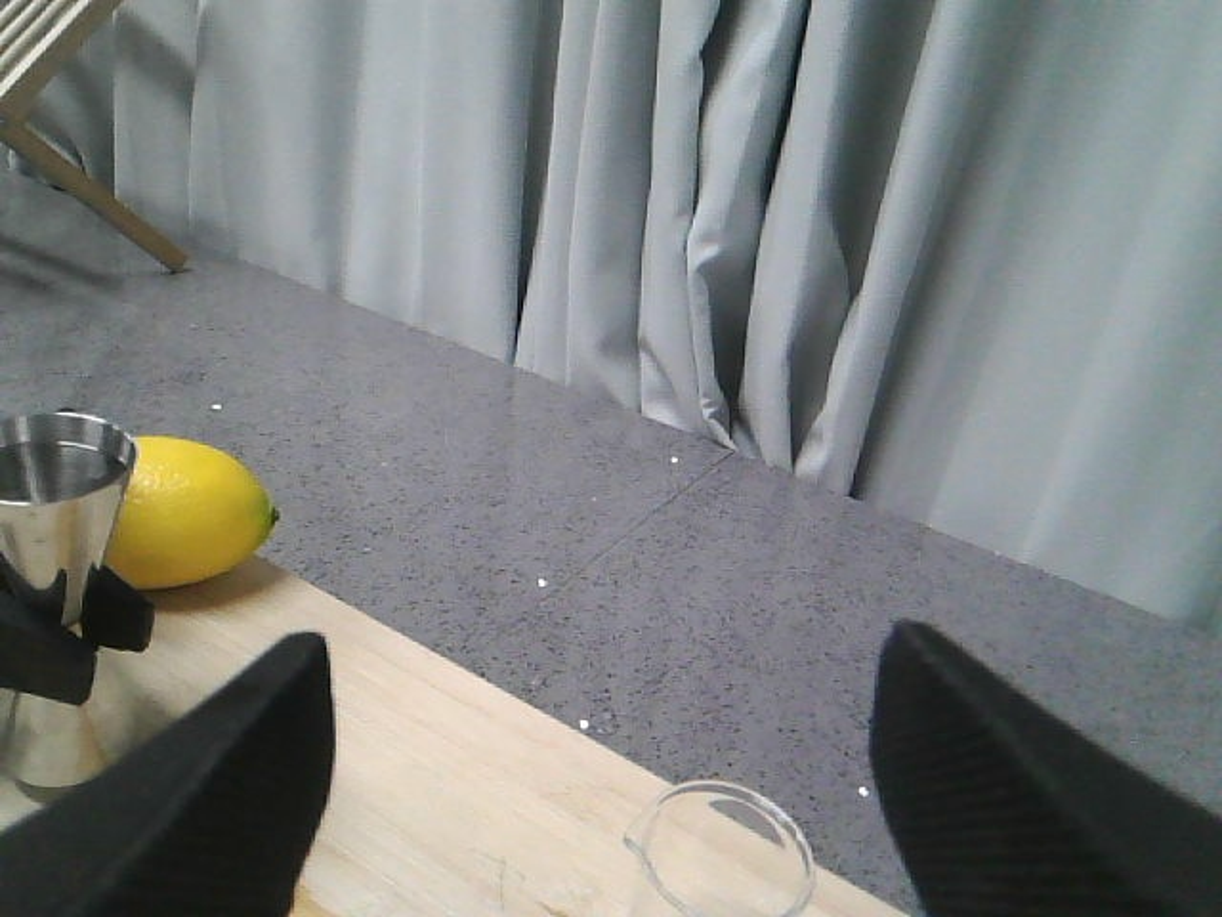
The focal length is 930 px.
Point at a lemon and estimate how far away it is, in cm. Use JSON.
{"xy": [197, 511], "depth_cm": 38.4}
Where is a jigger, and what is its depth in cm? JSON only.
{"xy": [65, 463], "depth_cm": 28.9}
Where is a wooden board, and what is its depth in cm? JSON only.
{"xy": [472, 807], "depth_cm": 33.2}
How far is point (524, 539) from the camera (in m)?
0.53
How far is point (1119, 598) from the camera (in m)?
0.57
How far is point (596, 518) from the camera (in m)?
0.56
